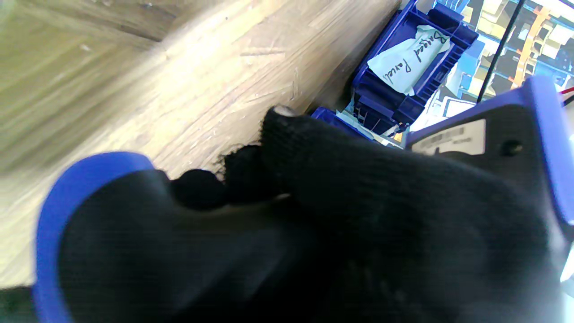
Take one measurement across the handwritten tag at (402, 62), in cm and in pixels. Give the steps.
True size ≈ 12.9 cm
Edge pixels: (386, 84), (431, 26)
Apparent size = √((431 - 386)² + (84 - 26)²) = 73 px
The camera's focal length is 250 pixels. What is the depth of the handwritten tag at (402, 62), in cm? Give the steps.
Distance = focal length × true size / apparent size = 250 × 12.9 / 73 = 44.2 cm
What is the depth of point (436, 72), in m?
0.422
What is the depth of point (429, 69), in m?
0.425
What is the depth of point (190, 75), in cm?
12.9
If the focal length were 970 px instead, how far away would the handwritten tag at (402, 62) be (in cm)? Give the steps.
Distance = focal length × true size / apparent size = 970 × 12.9 / 73 = 171.4 cm
